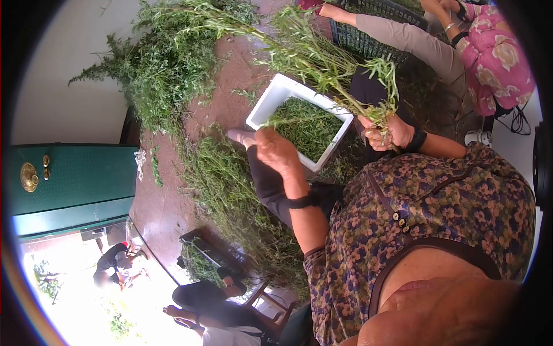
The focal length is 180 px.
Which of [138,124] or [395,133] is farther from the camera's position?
[138,124]

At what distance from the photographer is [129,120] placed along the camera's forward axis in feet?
5.22

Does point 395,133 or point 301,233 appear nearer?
point 395,133

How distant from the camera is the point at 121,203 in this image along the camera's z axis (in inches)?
71.80

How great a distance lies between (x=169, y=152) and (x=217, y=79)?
0.74 meters

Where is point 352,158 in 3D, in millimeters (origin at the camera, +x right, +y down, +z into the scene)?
(375, -45, 850)

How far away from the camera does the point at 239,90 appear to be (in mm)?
1066

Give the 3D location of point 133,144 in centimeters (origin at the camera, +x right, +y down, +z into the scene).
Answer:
(-175.5, -26.7, 159.3)

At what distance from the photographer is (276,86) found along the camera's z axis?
0.78 meters

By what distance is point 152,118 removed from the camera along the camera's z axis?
1368 mm

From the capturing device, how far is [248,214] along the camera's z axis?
90.5 cm

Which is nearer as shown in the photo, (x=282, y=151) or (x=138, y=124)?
(x=282, y=151)

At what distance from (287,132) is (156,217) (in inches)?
64.30

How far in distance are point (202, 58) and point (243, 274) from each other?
169.3cm

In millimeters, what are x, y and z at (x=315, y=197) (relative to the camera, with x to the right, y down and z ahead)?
(108, 90, 510)

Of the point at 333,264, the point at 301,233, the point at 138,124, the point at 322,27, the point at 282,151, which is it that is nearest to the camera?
the point at 333,264

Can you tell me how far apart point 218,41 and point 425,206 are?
5.204 feet

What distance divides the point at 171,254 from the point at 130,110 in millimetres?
1802

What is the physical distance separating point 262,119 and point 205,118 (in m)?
0.55

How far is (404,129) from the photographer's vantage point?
10.67 inches

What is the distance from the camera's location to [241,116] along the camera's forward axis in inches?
41.65

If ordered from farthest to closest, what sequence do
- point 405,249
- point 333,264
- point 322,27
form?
point 322,27 > point 333,264 > point 405,249

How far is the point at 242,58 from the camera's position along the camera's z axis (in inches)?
41.48
